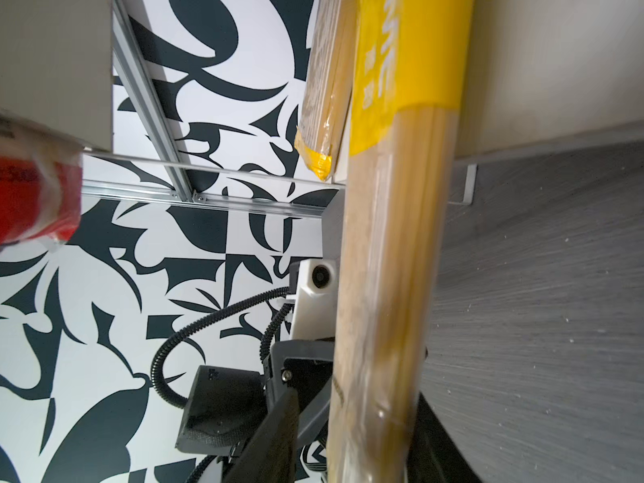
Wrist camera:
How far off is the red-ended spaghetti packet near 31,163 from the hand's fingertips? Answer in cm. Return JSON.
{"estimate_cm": 17.6}
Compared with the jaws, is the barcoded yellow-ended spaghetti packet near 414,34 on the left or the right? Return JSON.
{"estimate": "right"}
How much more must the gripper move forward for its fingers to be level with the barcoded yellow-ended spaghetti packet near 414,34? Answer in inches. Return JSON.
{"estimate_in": 0.5}
